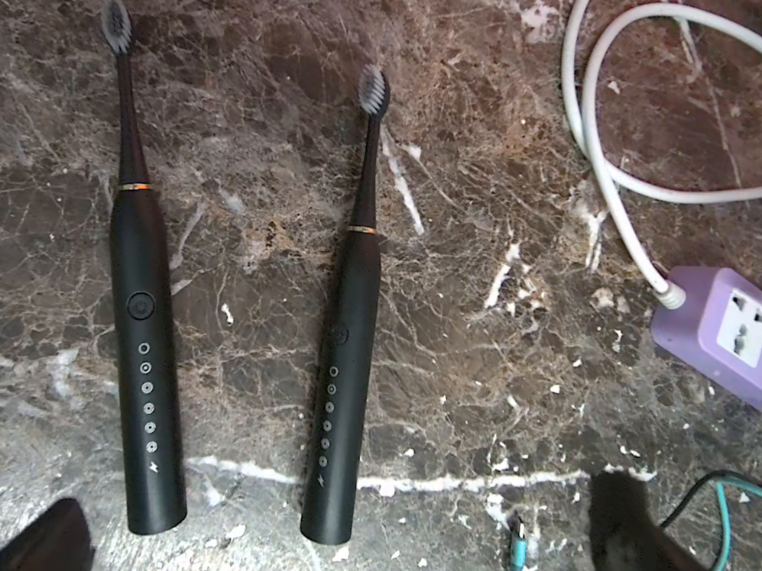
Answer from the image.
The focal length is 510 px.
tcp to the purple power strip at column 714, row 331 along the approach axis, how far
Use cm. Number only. 17.3
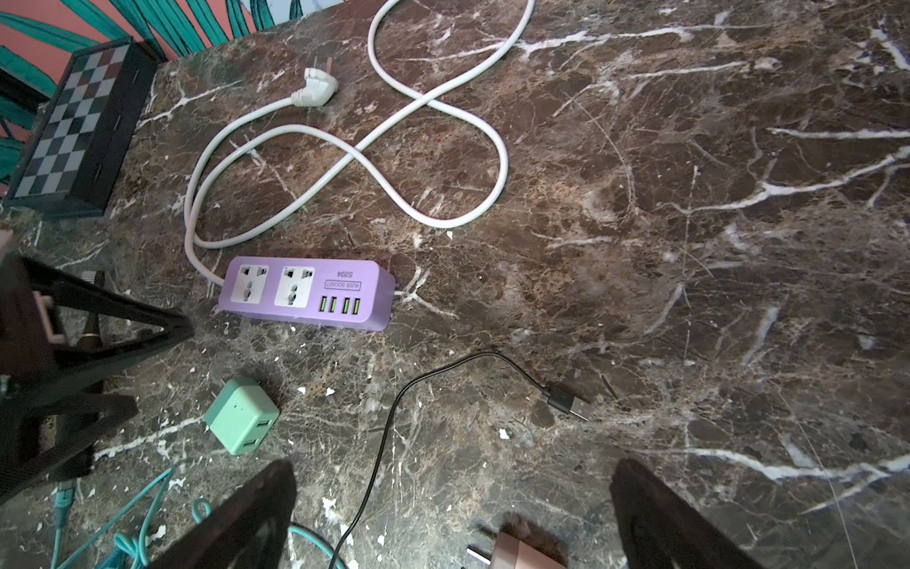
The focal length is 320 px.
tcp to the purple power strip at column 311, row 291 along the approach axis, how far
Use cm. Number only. 17.7
